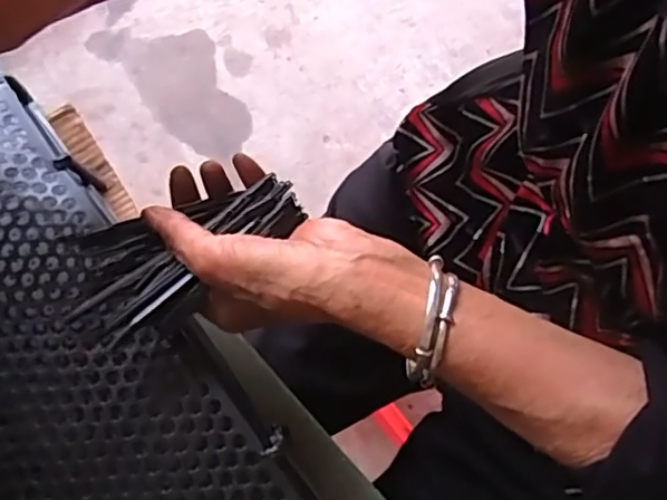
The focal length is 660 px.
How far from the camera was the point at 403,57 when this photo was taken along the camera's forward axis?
122.7 cm

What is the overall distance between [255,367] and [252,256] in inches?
5.79

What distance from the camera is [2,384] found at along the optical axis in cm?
36.5

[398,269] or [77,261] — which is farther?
[77,261]

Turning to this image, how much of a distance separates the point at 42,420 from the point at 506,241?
0.29 metres

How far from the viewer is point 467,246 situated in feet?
1.49

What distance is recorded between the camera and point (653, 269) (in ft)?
1.03

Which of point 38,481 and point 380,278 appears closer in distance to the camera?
point 380,278

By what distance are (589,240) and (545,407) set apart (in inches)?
3.46

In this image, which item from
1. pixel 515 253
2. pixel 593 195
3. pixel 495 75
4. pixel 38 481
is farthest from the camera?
pixel 495 75

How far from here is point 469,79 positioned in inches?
19.45

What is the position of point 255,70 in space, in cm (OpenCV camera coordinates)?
(-14.5, -33.5, 122.8)

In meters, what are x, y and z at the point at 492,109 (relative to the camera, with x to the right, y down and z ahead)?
(0.109, -0.096, 0.451)

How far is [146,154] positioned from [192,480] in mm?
892

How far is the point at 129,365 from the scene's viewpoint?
37.0 centimetres

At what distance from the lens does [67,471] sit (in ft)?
1.18

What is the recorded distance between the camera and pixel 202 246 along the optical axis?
34.4 cm

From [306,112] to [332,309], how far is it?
36.36 inches

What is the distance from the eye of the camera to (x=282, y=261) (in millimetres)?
326

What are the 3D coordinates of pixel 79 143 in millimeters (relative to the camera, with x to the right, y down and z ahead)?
(-191, -80, 494)

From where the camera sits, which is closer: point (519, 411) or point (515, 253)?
point (519, 411)

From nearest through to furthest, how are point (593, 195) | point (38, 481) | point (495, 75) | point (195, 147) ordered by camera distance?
point (593, 195) < point (38, 481) < point (495, 75) < point (195, 147)

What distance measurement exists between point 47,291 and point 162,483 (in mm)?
126
